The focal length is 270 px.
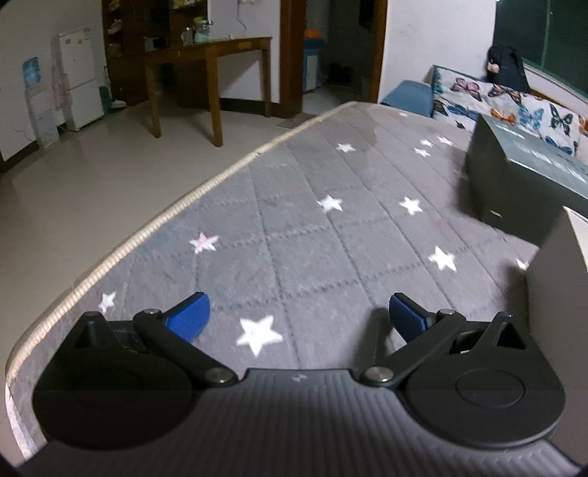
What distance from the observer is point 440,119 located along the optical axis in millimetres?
1375

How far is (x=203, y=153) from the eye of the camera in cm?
178.1

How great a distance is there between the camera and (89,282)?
160 millimetres

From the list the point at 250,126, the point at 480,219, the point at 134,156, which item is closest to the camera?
the point at 480,219

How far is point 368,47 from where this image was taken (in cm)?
294.2

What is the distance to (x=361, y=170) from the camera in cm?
28.7

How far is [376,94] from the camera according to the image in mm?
1799

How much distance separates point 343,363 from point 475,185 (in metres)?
0.247

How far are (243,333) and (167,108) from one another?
11.145 feet

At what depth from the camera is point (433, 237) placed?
20.7 cm

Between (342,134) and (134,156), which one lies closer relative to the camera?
(342,134)

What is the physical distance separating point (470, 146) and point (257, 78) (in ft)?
7.557

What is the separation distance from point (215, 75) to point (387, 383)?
1.913 metres

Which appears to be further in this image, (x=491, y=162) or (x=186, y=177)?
(x=186, y=177)

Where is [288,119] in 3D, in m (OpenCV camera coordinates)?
(-0.099, -0.978, 2.283)

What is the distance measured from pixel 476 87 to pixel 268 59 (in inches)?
64.79

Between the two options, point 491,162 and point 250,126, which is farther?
point 250,126

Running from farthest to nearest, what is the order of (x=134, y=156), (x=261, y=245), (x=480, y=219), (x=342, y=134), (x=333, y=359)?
(x=134, y=156), (x=342, y=134), (x=480, y=219), (x=261, y=245), (x=333, y=359)

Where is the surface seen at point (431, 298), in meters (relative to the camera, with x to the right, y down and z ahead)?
(0.087, 0.045, 0.162)

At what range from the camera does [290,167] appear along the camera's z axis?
0.287 m

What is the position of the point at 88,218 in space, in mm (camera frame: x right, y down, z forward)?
(-1232, -66, 1246)

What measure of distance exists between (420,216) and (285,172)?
0.463 feet

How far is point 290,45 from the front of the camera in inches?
73.92
